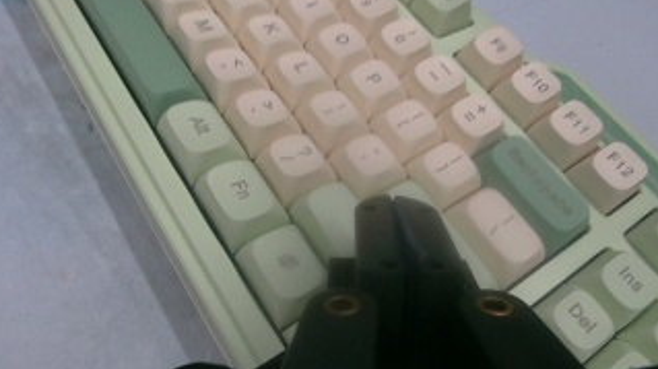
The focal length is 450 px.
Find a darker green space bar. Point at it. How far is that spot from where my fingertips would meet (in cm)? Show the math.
Where the fingertips would meet: pixel (391, 256), depth ≈ 11.2 cm
Darker green space bar: pixel (155, 73), depth ≈ 13.0 cm
Forward = object depth - fingertip depth = 13.0 - 11.2 = 1.8 cm
Right of the fingertips ≈ -6.7 cm
Down from the fingertips ≈ -5.2 cm
Total distance = √(forward² + right² + down²) = √(1.8² + (-6.7)² + (-5.2)²) = 8.7 cm
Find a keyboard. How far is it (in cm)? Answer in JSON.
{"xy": [293, 93], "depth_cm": 13.6}
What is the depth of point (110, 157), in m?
0.145
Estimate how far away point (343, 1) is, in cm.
15.7
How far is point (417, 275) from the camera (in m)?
0.078
